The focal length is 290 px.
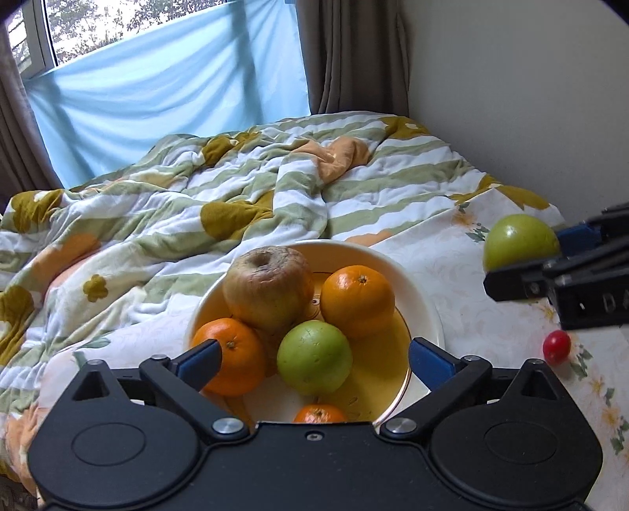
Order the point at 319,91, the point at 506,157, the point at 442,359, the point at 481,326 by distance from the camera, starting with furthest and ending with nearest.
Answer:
the point at 319,91
the point at 506,157
the point at 481,326
the point at 442,359

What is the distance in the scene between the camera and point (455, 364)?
9.4 centimetres

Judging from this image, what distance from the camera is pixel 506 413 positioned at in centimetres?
5.7

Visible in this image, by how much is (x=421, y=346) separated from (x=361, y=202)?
597 mm

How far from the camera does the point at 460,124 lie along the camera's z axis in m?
0.870

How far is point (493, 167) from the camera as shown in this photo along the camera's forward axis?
80.7 centimetres

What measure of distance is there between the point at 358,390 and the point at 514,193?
533 mm

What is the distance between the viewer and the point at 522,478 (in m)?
0.036

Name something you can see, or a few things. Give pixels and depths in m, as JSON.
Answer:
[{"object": "red cherry tomato", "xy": [556, 347], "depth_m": 0.184}, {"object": "cream bowl", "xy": [425, 299], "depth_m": 0.218}, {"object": "small green apple", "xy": [313, 363], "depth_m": 0.164}, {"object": "wrinkled brown apple", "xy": [267, 289], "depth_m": 0.200}, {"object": "small tangerine", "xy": [319, 415], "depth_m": 0.164}]

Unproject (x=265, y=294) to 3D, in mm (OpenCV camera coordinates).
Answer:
(-34, 14, 200)

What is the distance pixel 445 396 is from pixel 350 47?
1322mm

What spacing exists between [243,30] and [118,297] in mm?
1172

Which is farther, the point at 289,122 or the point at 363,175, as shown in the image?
the point at 289,122

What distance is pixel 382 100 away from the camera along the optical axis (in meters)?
1.168

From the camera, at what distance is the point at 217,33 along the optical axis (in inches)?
34.60

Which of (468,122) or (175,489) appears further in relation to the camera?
(468,122)

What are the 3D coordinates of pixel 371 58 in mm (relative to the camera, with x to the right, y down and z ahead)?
(247, -946, 1011)

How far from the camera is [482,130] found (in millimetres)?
784
